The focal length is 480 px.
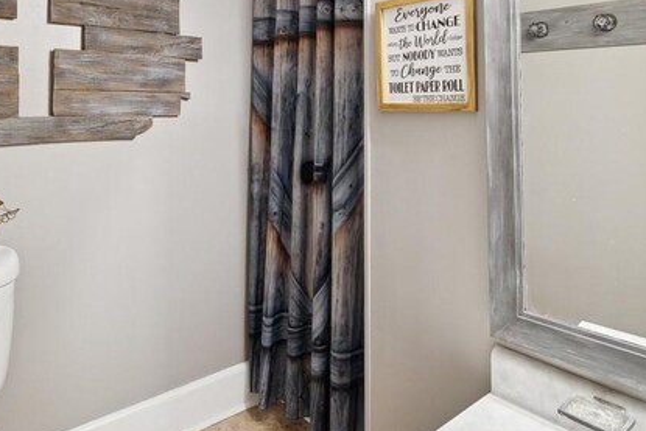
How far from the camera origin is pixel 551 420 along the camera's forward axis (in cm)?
110

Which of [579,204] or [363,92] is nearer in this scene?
[579,204]

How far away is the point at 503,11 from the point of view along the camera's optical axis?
42.7 inches

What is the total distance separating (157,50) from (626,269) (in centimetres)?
171

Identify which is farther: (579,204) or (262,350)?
(262,350)

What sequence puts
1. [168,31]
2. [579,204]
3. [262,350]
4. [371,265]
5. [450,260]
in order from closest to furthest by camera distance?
[579,204] < [450,260] < [371,265] < [168,31] < [262,350]

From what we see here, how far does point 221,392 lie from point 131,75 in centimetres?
144

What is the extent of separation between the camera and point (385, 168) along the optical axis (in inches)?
57.3

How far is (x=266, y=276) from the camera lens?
84.1 inches

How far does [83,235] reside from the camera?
5.83 ft

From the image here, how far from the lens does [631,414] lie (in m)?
0.99

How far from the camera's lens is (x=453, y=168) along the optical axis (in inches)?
50.2

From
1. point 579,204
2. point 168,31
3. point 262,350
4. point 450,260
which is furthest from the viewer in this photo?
point 262,350

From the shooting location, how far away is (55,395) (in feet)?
5.88

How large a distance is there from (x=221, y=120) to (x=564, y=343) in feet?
5.11

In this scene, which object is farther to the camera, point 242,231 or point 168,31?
point 242,231

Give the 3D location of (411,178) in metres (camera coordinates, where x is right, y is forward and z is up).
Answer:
(0.25, 1.38, 0.11)

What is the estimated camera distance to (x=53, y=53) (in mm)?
1616

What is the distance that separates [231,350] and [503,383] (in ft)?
4.63

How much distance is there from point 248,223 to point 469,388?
1257mm

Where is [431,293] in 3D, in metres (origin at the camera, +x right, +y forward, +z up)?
(0.30, 1.38, -0.21)

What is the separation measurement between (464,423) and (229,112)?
1.54 meters

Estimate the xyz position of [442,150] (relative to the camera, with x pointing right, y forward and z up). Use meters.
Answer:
(0.32, 1.30, 0.18)
